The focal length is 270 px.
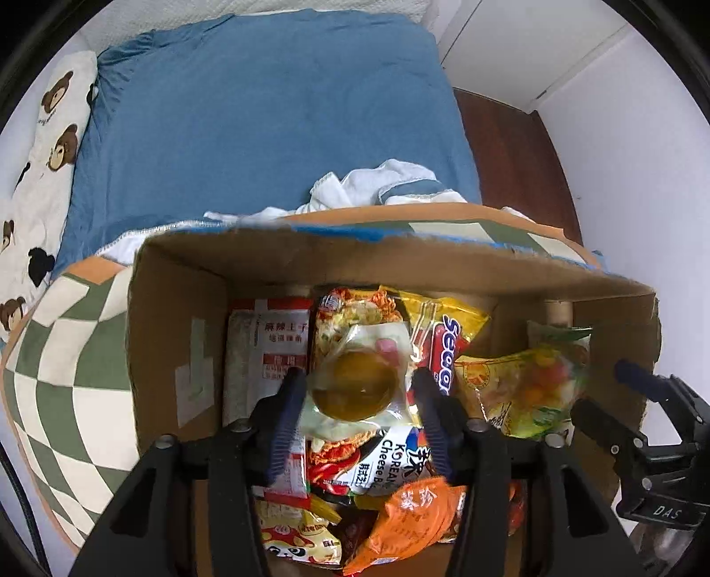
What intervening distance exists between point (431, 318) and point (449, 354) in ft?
0.080

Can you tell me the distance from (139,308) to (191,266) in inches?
1.44

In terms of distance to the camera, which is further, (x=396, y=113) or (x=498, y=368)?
(x=396, y=113)

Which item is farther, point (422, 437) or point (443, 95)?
point (443, 95)

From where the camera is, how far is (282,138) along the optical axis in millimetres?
534

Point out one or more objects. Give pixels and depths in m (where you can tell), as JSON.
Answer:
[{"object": "bear-print pillow", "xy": [53, 133]}, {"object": "green-and-white checked mat", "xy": [67, 355]}, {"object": "blue sheet", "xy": [266, 111], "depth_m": 0.529}, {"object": "round brown snack", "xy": [351, 386], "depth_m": 0.123}, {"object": "crumpled white cloth", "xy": [377, 187]}, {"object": "open cardboard box", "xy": [178, 311], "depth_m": 0.099}]

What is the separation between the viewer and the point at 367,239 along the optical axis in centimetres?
7.9

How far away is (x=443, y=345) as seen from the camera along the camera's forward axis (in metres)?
0.154

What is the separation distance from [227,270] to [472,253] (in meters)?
0.107

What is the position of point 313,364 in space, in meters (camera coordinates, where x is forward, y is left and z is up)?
(0.150, 0.024, -0.036)

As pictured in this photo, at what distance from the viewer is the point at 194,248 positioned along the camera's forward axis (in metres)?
0.084

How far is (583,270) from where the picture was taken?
91 millimetres

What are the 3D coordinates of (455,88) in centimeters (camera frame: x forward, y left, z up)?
(117.8, -59.2, 125.1)

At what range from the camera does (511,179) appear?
1198mm

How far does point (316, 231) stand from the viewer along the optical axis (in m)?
0.075

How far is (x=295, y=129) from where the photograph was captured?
0.540m

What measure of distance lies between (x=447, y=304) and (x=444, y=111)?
2.456 feet

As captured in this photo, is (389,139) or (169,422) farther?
(389,139)
